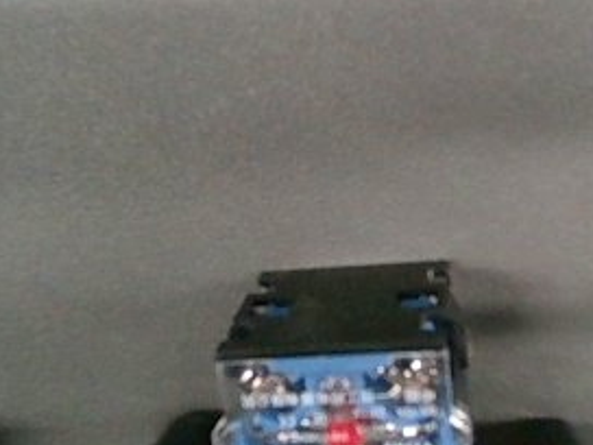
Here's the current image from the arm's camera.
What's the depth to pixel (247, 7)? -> 128 millimetres, roughly.
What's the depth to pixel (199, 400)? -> 158 millimetres, roughly.
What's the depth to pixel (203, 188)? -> 141 millimetres, roughly.
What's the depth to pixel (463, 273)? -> 140 millimetres, roughly.
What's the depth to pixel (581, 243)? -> 134 millimetres, roughly.
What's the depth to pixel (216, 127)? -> 137 millimetres, roughly.
